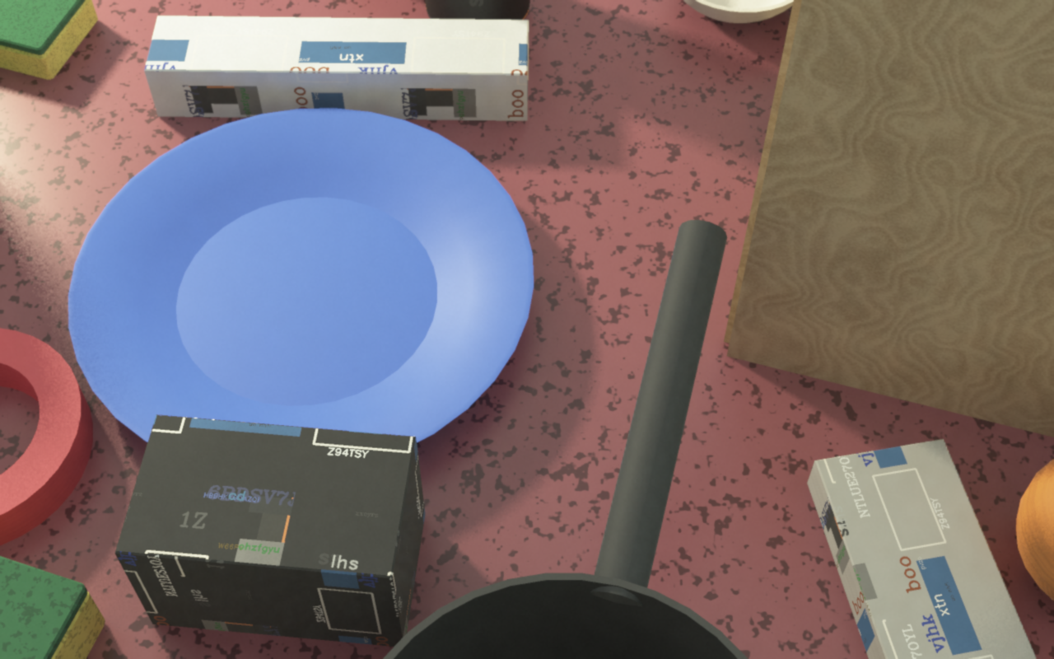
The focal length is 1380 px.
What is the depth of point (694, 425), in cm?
69.6
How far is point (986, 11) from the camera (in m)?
0.51
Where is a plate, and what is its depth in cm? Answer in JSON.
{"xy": [303, 278], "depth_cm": 74.4}
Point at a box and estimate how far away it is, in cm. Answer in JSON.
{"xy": [276, 530], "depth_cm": 57.9}
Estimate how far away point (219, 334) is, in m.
0.72
